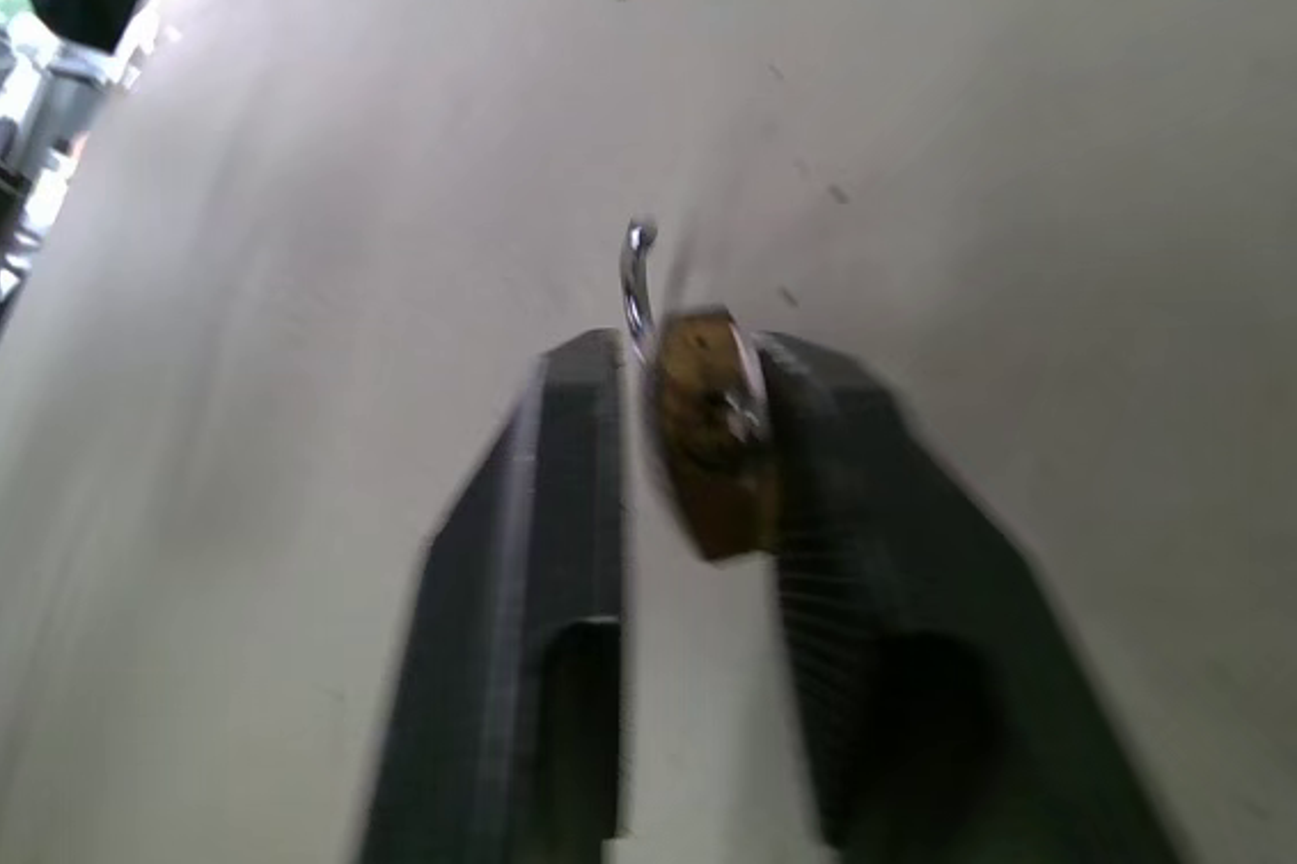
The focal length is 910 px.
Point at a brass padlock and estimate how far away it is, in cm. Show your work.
Location: (709, 422)
Endpoints: (645, 396), (762, 373)
Size in pixels = sqrt((762 - 645)**2 + (396 - 373)**2) = 119 px
Physical size ~ 1.2 cm
Distance from the camera = focal length * physical size / size in pixels = 910 * 1.2 / 119 = 9.2 cm
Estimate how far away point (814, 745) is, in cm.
7.2
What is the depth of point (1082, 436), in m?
0.087
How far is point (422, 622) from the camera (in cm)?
6.5
